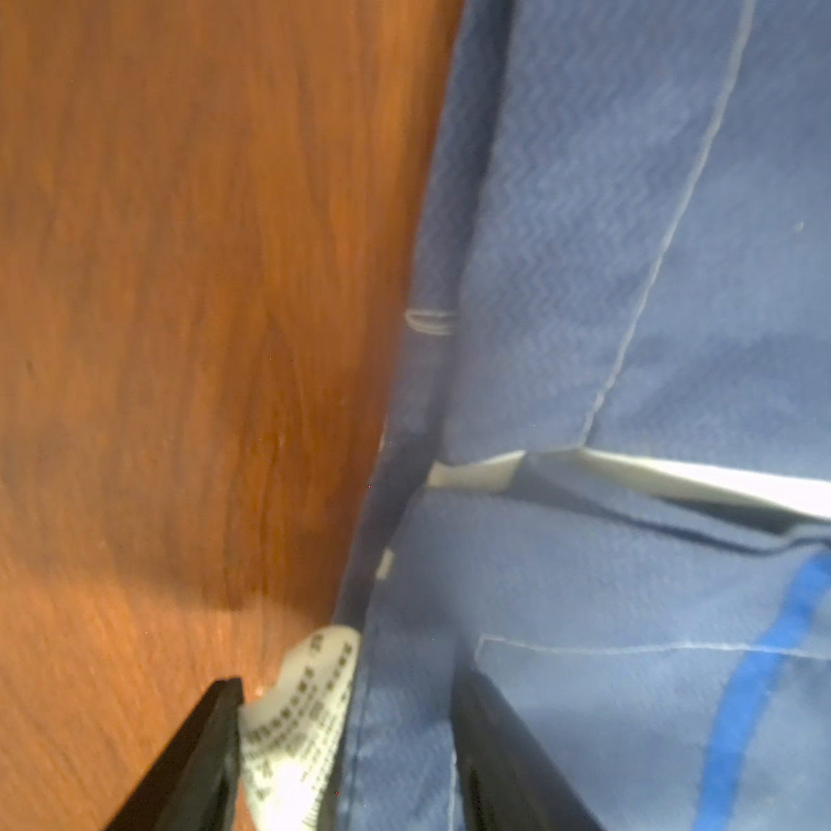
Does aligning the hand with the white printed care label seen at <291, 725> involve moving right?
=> no
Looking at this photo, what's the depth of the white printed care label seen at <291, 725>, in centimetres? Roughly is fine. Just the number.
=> 8
